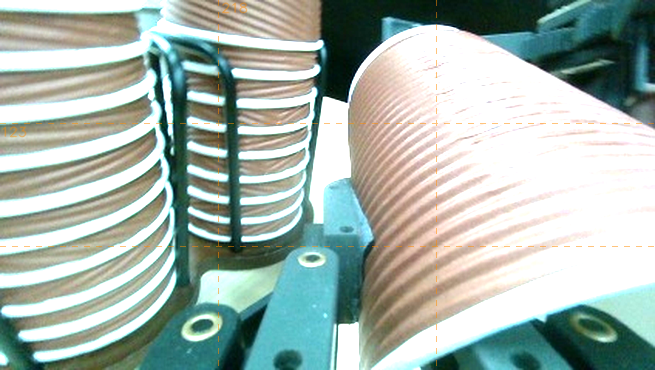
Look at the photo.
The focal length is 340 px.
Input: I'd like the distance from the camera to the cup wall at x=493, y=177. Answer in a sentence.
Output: It's roughly 6.6 centimeters from the lens.
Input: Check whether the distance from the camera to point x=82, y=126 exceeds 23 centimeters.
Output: nope
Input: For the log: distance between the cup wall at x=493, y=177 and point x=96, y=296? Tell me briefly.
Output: Around 14.4 centimeters, point to point.
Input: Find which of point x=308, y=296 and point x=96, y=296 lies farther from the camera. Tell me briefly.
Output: Point x=96, y=296, by depth.
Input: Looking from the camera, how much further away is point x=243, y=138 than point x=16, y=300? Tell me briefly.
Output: By about 5.9 centimeters.
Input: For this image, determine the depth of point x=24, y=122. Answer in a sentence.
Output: It's about 9.3 centimeters away.
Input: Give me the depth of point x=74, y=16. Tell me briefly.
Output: 9.4 centimeters, roughly.
